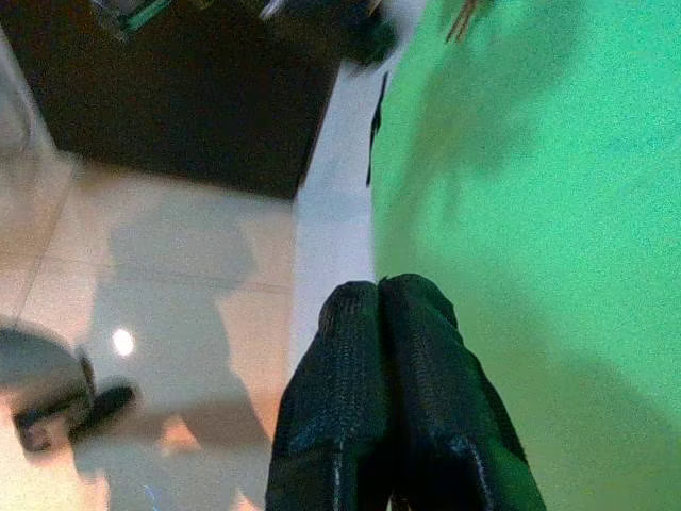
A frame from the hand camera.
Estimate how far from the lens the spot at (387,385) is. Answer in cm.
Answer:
6.7
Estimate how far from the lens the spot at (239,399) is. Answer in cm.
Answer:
78.0
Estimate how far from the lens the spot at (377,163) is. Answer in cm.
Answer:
44.4
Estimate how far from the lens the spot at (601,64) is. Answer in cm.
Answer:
17.2
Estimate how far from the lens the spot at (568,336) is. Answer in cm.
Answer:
17.2
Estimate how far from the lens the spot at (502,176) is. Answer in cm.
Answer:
22.8
